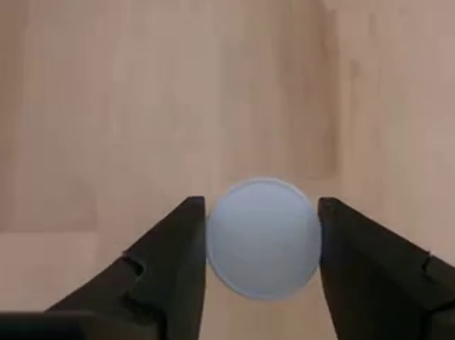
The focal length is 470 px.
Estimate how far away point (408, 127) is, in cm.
19.0
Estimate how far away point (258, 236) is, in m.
0.098
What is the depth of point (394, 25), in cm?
20.1
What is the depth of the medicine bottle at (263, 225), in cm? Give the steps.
Real size ≈ 2.5 cm
Edges: (263, 179), (263, 299)
Size in pixels = 299 - 179 = 120 px
Distance from the camera = focal length × real size / size in pixels = 470 × 2.5 / 120 = 9.8 cm
